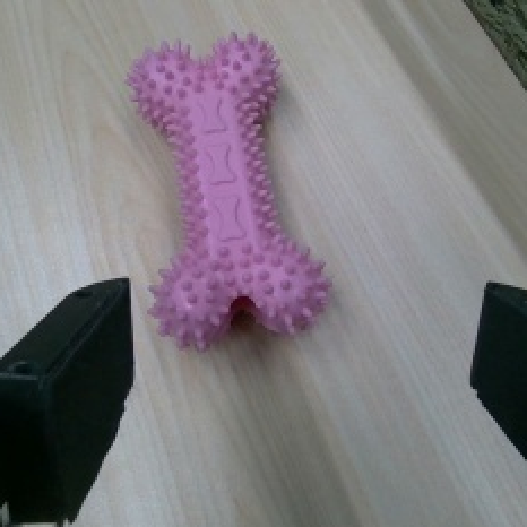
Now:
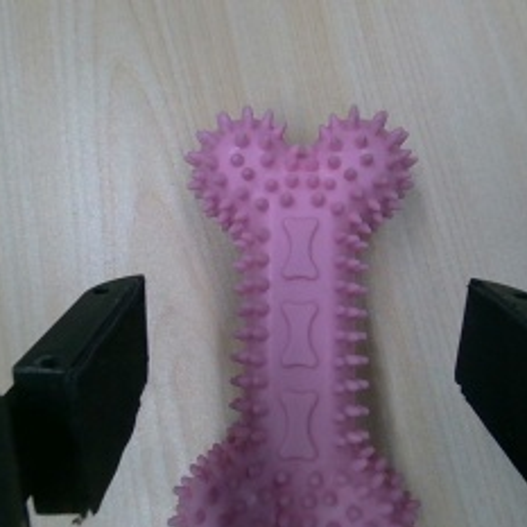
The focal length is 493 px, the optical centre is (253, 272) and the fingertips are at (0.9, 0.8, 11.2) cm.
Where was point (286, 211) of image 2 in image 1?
[198, 95]
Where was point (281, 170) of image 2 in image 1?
[191, 71]
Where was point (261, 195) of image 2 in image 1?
[180, 87]
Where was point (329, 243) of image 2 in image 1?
[231, 109]
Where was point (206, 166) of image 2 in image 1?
[141, 77]
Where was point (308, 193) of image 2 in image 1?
[212, 82]
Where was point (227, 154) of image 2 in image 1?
[153, 66]
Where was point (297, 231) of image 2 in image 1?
[208, 105]
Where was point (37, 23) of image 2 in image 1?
[0, 32]
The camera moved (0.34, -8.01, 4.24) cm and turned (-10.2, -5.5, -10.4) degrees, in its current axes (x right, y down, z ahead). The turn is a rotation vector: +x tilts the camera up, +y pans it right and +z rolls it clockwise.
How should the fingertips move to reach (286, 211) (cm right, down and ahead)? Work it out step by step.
Same point in image 1: (198, 95)
Lens distortion: small
With the camera's turn undone = (198, 95) rotated by (10.2, 5.5, 10.4) degrees = (287, -14)
Disparity in y = -14 - 211 = -225 px
Pixels from centre = -14 - 272 = -286 px
Depth = (focal length * move down - pixels from centre * move ahead) / disparity = (493 * (-8.01) - (-286) * 4.24) / (-225) = (-3948.93 - (-1212.64)) / (-225) = -2736.29 / (-225) = 12.2 cm
Right of the camera = (x - centre x) * depth / focal length = (286 - 253) * 12.2 / 493 = 0.8 cm
Down from the camera = (y - centre y) * depth / focal length = (211 - 272) * 12.2 / 493 = -1.5 cm
Offset = (right, down, depth) - fingertips = (0.8, -1.5, 12.2) - (0.9, 0.8, 11.2) = (-0.1, -2.3, 1.0) cm
Would closing now pinch that exact spot? no
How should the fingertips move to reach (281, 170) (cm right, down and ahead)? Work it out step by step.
Same point in image 1: (191, 71)
Lens distortion: small
With the camera's turn undone = (191, 71) rotated by (10.2, 5.5, 10.4) degrees = (284, -44)
Disparity in y = -44 - 170 = -214 px
Pixels from centre = -44 - 272 = -316 px
Depth = (focal length * move down - pixels from centre * move ahead) / disparity = (493 * (-8.01) - (-316) * 4.24) / (-214) = (-3948.93 - (-1339.84)) / (-214) = -2609.09 / (-214) = 12.2 cm
Right of the camera = (x - centre x) * depth / focal length = (281 - 253) * 12.2 / 493 = 0.7 cm
Down from the camera = (y - centre y) * depth / focal length = (170 - 272) * 12.2 / 493 = -2.5 cm
Offset = (right, down, depth) - fingertips = (0.7, -2.5, 12.2) - (0.9, 0.8, 11.2) = (-0.2, -3.3, 1.0) cm
Would closing now pinch that exact spot? no
